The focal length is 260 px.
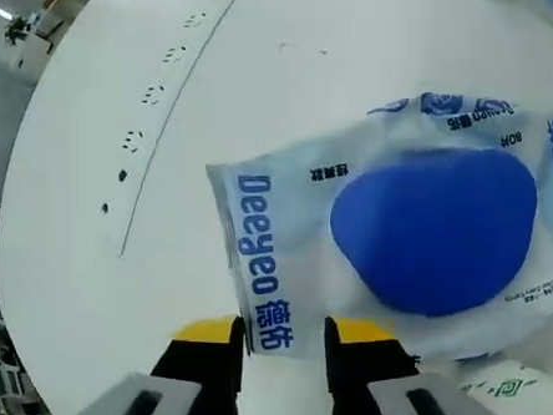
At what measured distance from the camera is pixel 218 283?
0.15 m

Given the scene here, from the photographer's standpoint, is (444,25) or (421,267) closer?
(421,267)

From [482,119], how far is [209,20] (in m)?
0.23

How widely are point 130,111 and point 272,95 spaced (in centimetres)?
14.1

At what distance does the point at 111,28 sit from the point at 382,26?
0.38m

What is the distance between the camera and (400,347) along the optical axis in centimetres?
7.4

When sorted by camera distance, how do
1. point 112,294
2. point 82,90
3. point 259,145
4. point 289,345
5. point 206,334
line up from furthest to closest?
point 82,90 → point 112,294 → point 259,145 → point 289,345 → point 206,334

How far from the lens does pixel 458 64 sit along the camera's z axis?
116 mm

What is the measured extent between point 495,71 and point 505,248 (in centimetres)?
11.2

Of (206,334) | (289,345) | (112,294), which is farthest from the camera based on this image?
(112,294)

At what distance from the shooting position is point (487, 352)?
0.08 meters

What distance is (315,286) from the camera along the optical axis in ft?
0.37

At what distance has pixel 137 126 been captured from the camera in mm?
194

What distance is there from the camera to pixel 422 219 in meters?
0.10

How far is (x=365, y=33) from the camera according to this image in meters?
0.14

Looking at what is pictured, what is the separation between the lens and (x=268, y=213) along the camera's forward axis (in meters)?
0.12

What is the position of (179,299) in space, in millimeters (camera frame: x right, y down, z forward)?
(-63, 60, 157)

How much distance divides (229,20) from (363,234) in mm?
199

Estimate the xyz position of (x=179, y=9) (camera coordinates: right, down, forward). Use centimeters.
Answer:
(-10.8, -21.0, 21.0)

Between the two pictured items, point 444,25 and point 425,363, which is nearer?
point 425,363

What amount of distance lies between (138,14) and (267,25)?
0.746 ft

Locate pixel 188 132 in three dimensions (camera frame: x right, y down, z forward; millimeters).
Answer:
(-62, -51, 172)

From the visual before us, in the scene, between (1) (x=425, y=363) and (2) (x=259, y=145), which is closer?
(1) (x=425, y=363)
